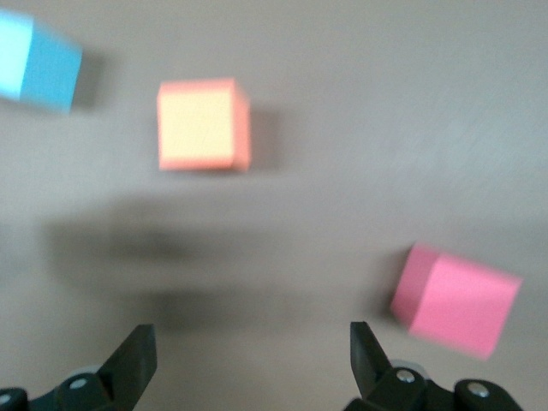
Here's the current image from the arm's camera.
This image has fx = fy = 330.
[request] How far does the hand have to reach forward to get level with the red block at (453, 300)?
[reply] 2.9in
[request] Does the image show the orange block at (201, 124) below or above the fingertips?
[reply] Above
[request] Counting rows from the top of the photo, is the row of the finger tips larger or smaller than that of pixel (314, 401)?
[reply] Smaller
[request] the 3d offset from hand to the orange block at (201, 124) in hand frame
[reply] Left 1.7in, up 4.4in, forward 3.9in
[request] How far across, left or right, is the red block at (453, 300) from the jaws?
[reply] Right 5.5in
